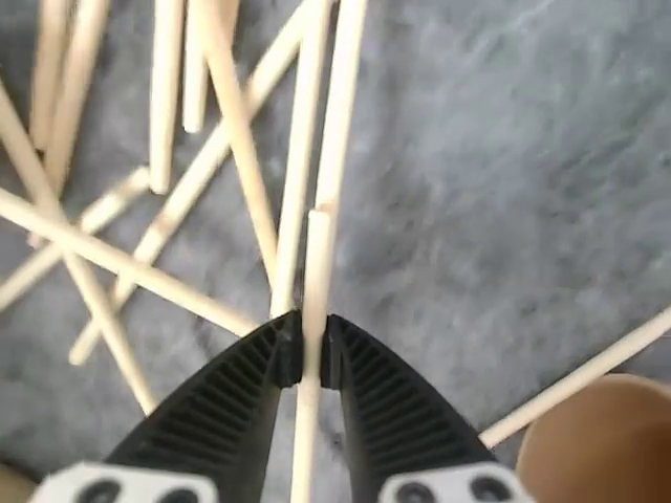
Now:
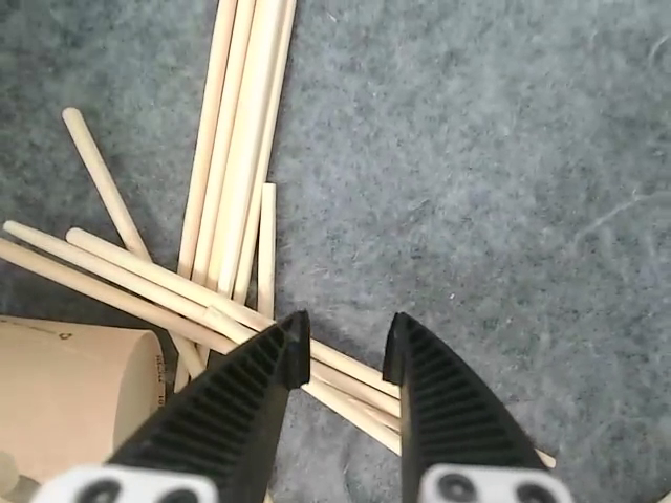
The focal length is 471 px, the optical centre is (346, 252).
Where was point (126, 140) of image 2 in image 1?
out of view
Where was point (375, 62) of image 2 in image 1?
out of view
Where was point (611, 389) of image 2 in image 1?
[526, 250]
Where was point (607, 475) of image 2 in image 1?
[512, 346]
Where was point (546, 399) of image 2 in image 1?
[442, 261]
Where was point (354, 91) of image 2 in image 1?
out of view
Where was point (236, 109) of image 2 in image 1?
out of view
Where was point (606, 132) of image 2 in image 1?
out of view
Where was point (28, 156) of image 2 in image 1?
out of view
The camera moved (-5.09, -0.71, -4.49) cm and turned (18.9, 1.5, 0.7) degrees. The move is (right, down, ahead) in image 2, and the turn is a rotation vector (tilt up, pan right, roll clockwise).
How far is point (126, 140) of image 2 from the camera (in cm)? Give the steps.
Match in image 1: out of view, so can't triangulate
Depth by eye: about 16.7 cm
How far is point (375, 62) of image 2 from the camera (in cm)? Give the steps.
Match in image 1: out of view, so can't triangulate
Depth by eye: about 16.5 cm
